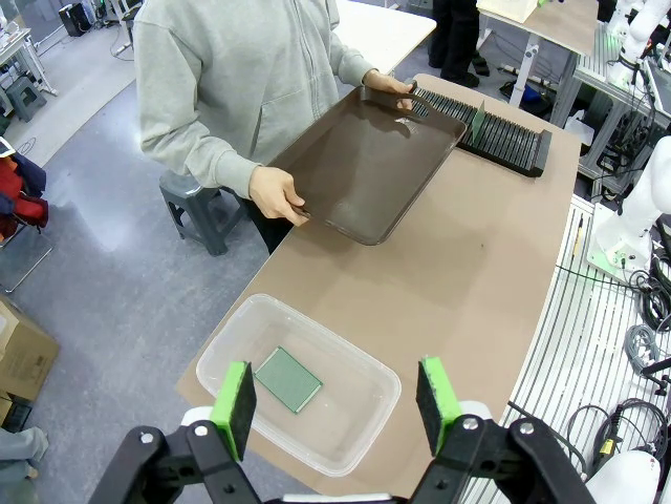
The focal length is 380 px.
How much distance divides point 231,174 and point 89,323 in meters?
1.65

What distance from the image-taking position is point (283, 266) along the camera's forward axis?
0.83 meters

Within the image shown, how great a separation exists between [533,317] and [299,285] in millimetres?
517

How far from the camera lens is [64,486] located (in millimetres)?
1258

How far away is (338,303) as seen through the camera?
0.78 meters

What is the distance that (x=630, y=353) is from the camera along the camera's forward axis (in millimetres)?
787

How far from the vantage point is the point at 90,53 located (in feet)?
11.15

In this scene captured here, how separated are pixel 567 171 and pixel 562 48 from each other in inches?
120.51

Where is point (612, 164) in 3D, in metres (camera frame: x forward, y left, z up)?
(1.822, -1.687, 0.559)

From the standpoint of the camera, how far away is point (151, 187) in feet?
7.11

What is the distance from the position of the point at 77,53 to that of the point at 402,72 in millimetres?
4077

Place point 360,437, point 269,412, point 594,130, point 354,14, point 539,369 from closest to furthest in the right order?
point 360,437
point 269,412
point 539,369
point 354,14
point 594,130

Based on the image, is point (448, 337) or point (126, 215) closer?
point (448, 337)

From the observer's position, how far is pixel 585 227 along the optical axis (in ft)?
3.28

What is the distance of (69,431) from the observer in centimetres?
141.5

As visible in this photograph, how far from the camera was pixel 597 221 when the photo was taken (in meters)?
0.99

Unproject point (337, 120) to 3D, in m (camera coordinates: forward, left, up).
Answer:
(0.820, -0.002, 0.307)

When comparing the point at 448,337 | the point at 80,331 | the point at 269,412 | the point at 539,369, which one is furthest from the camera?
the point at 80,331

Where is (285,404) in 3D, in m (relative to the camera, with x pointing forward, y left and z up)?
(0.681, 0.096, -0.283)

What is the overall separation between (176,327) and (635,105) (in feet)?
8.43

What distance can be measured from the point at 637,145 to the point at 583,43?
0.81 metres

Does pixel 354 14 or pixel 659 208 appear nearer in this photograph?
pixel 659 208

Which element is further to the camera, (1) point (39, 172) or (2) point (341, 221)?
(1) point (39, 172)
